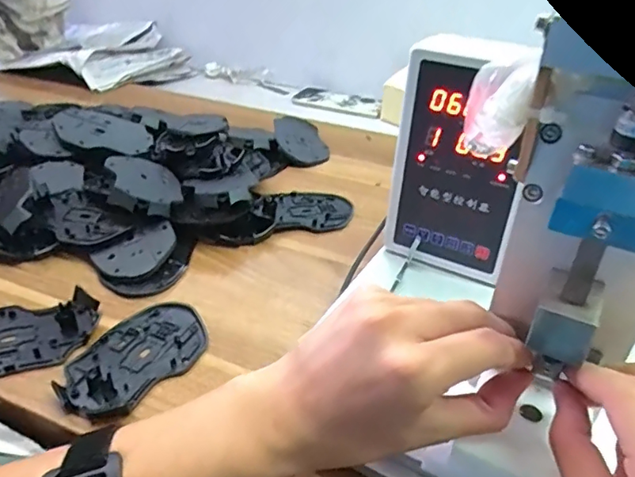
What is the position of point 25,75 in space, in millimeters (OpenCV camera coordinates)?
(-499, -279, 899)

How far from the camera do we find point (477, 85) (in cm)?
24.9

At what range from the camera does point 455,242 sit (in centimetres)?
43.9

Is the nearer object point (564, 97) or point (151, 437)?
point (564, 97)

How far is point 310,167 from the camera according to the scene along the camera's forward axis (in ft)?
2.24

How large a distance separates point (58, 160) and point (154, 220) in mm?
161

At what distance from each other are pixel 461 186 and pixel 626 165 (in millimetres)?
213

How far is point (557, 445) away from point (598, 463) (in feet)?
0.06

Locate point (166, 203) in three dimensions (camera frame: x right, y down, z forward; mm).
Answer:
(-145, -34, 504)

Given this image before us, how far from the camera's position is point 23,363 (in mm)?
369

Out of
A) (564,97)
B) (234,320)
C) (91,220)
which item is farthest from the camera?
(91,220)

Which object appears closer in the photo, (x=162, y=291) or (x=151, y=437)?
(x=151, y=437)

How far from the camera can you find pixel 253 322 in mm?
425

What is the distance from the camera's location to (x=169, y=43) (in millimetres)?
1070

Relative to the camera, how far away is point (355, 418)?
23.4 centimetres

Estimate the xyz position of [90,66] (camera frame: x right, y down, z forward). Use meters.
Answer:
(-0.388, -0.294, 0.898)

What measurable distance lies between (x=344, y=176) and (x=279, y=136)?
0.11 meters

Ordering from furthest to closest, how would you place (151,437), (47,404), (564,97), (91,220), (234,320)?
1. (91,220)
2. (234,320)
3. (47,404)
4. (151,437)
5. (564,97)

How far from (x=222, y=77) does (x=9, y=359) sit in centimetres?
82.8

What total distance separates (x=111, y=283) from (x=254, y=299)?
12.2 cm

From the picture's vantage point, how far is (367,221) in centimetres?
56.6

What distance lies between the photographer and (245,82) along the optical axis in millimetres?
1069
